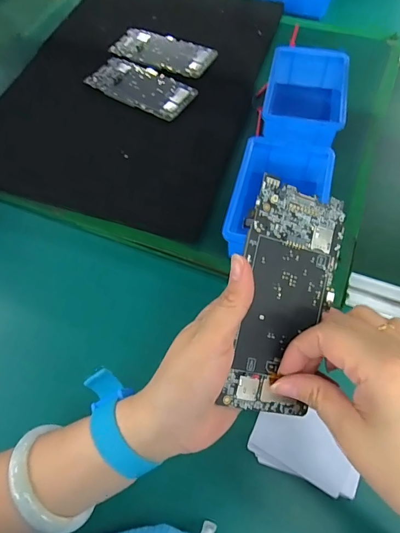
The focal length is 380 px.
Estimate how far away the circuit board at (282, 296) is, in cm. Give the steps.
Edge pixels: (302, 194), (264, 412)
True size ≈ 15.4 cm
Apparent size = √((302 − 264)² + (412 − 194)²) = 221 px
Depth = focal length × true size ÷ apparent size = 380 × 15.4 ÷ 221 = 26.5 cm
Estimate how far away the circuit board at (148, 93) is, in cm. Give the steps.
Edge pixels: (98, 69), (186, 108)
True size ≈ 13.8 cm
Apparent size = √((186 − 98)² + (108 − 69)²) = 96 px
Depth = focal length × true size ÷ apparent size = 380 × 13.8 ÷ 96 = 54.6 cm
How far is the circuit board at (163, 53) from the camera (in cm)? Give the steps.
Edge pixels: (118, 39), (210, 66)
True size ≈ 14.6 cm
Apparent size = √((210 − 118)² + (66 − 39)²) = 96 px
Depth = focal length × true size ÷ apparent size = 380 × 14.6 ÷ 96 = 57.8 cm
